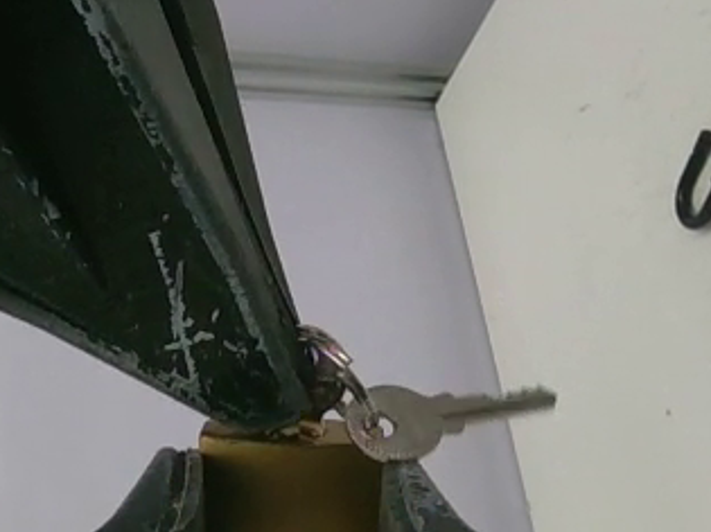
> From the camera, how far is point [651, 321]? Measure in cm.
57.9 cm
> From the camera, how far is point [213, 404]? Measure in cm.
13.5 cm
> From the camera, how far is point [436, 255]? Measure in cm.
84.5 cm
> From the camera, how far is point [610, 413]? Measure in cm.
61.6 cm
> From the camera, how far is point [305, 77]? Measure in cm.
89.1 cm
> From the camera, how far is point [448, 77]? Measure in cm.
94.1 cm
